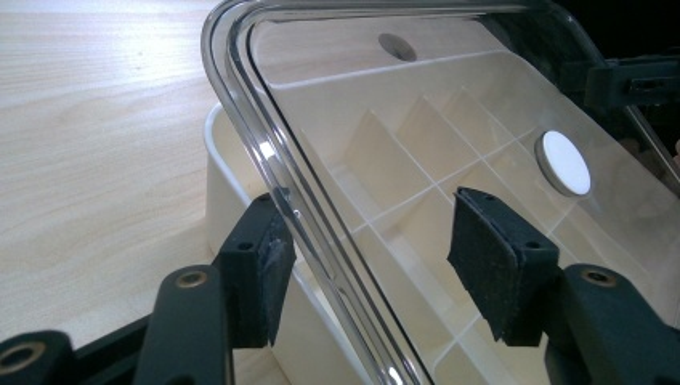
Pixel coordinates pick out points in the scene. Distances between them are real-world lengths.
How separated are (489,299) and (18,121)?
23.5cm

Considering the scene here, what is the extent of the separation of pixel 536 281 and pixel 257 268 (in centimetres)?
5.6

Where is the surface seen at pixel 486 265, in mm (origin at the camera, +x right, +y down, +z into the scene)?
(34, 17, 81)

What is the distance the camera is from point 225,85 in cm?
9.1

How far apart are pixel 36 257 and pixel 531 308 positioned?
0.189 meters

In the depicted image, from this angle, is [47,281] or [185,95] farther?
[185,95]

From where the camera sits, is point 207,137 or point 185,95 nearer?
point 207,137

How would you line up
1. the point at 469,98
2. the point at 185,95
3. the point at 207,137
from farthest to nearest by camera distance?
1. the point at 469,98
2. the point at 185,95
3. the point at 207,137

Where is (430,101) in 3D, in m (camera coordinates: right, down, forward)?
(0.070, -0.071, 0.270)

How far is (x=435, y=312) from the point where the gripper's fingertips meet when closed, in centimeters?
7.0

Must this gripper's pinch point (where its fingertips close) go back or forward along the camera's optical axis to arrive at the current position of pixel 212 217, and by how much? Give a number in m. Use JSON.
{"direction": "forward", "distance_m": 0.040}

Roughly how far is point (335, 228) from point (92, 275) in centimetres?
13.1

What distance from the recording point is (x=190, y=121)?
22.3cm

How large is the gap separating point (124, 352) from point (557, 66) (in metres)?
0.357

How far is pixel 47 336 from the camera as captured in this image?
54 millimetres

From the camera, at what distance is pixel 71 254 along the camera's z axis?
0.156 metres

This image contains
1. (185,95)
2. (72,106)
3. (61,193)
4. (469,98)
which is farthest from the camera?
(469,98)

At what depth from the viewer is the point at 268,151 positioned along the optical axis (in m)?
0.088

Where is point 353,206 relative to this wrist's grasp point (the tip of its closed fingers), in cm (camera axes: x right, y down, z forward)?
(-0.3, -0.1, 5.5)

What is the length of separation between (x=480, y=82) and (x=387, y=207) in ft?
0.488

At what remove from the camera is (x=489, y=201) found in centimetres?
9.1

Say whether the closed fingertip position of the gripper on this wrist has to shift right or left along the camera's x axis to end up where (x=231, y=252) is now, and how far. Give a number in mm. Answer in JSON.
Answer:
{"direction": "left", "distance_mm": 31}

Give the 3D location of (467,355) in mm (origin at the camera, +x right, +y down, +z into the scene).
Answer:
(55, 70, 149)

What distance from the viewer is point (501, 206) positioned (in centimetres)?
8.9

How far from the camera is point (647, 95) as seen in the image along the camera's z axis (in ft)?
0.669

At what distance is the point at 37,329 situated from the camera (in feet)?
0.447
